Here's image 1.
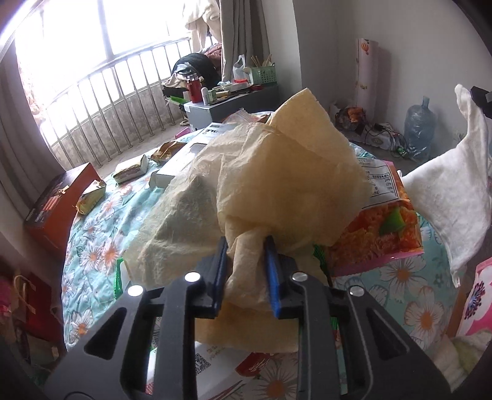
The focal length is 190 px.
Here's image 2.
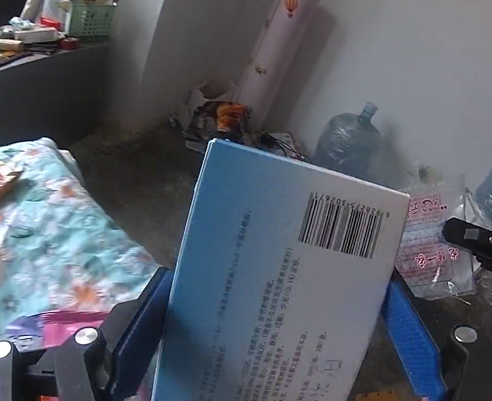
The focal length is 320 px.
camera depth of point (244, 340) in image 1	79 millimetres
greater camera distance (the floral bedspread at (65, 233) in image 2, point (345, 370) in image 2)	The floral bedspread at (65, 233) in image 2
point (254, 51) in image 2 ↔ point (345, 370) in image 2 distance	1449 millimetres
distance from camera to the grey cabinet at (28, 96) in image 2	841 millimetres
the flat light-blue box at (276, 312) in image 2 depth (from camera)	101 millimetres
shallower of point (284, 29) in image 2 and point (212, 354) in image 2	Point (212, 354) in image 2
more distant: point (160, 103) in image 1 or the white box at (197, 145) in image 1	Point (160, 103) in image 1
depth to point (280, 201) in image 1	110 millimetres
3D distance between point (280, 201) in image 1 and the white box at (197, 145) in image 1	224 millimetres
